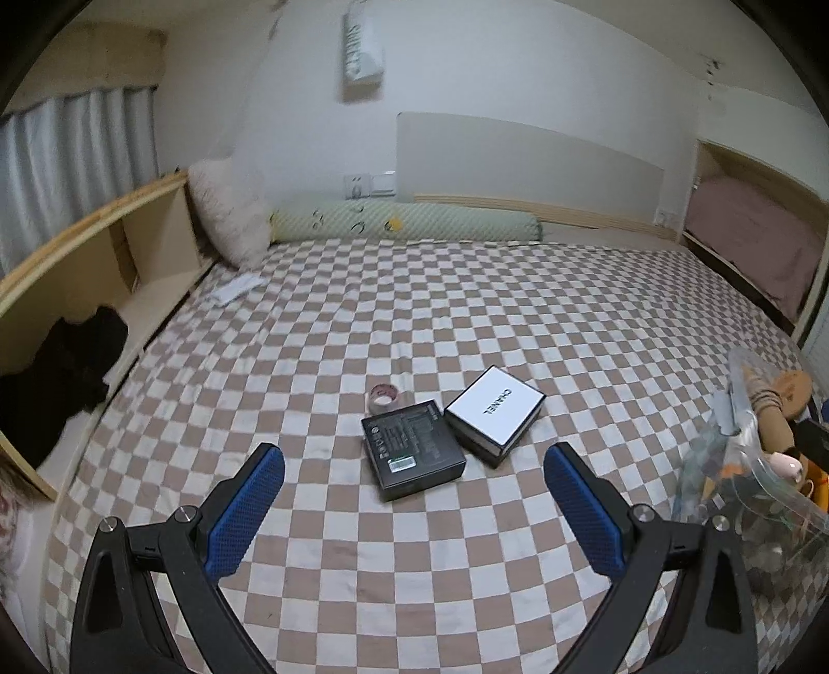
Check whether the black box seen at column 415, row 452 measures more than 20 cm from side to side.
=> no
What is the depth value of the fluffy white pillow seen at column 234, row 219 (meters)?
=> about 0.676 m
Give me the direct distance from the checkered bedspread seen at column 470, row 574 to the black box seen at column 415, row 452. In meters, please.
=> about 0.155 m
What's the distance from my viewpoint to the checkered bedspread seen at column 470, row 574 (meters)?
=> about 0.275 m
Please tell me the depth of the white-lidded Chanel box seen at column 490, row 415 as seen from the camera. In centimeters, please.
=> about 39.0 cm
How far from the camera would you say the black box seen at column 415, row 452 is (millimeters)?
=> about 356 mm
